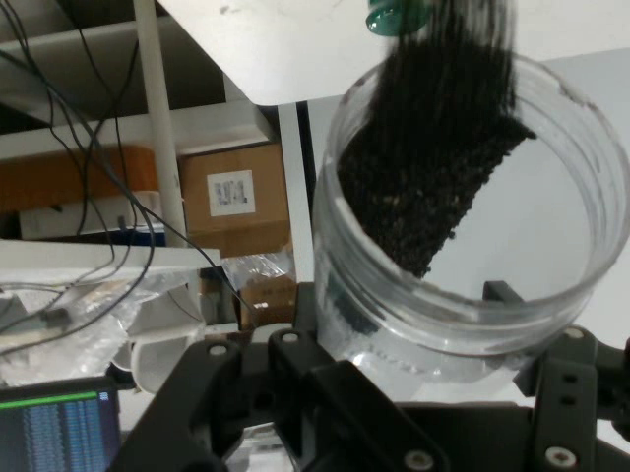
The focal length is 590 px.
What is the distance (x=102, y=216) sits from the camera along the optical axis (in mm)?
1205

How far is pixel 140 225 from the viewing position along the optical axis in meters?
1.162

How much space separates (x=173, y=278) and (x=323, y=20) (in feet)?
3.248

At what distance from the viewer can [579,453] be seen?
96mm

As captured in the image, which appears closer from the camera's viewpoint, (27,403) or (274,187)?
(27,403)

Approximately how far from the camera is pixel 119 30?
3.929 feet

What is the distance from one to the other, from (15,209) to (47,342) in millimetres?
600

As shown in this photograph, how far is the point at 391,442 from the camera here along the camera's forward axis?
0.096 meters

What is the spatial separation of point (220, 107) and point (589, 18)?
2.432 feet

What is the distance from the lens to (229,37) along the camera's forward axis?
0.578 metres

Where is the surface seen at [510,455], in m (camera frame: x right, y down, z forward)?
(0.033, 0.038, 0.103)

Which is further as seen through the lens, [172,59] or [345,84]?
[172,59]

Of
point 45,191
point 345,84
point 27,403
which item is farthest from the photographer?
point 45,191

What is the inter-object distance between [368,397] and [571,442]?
0.034 metres

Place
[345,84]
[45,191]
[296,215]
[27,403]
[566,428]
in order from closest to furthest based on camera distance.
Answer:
1. [566,428]
2. [345,84]
3. [27,403]
4. [296,215]
5. [45,191]

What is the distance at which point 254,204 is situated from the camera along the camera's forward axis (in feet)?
4.223

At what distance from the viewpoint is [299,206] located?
107.6 cm

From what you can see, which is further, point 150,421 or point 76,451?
point 76,451

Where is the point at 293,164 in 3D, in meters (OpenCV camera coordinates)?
(-0.039, -0.128, 1.070)

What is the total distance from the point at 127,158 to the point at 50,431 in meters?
0.536

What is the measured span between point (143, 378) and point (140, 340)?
0.604 ft

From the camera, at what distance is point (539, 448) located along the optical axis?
0.097m

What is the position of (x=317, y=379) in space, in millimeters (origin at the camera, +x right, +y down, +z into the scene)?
(0, 28, 117)
